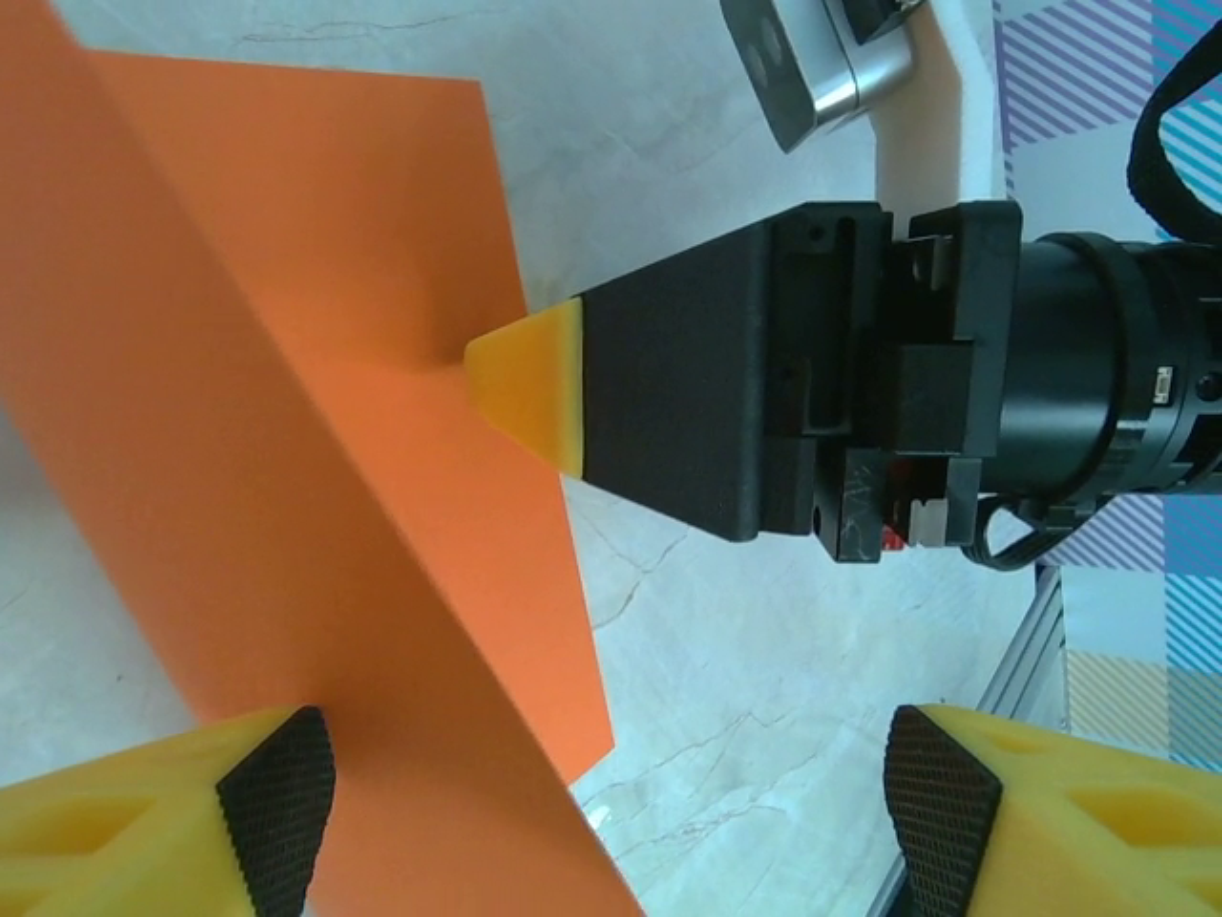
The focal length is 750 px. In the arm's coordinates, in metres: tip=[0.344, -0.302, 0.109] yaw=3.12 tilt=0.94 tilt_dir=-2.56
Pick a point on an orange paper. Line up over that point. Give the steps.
Orange paper: at (256, 258)
Where the gripper would land: (280, 642)
Gap right in the picture: about -0.006 m
Gap up in the picture: about 0.077 m
Picture right, in the arm's axes = (cos(yaw), sin(yaw)) = (cos(3.12), sin(3.12)) = (-1.000, 0.022)
Picture up, in the arm's axes = (-sin(yaw), cos(yaw)) = (-0.022, -1.000)
Move = gap right * picture right + gap up * picture up = -0.006 * (-1.000, 0.022) + 0.077 * (-0.022, -1.000) = (0.004, -0.077) m
New position = tip + move = (0.344, -0.302) + (0.004, -0.077) = (0.348, -0.379) m
Length of the move = sqrt(0.004^2 + (-0.077)^2) = 0.077 m
Lined up before moving (within 0.02 m)? 0.077 >= 0.02, so no
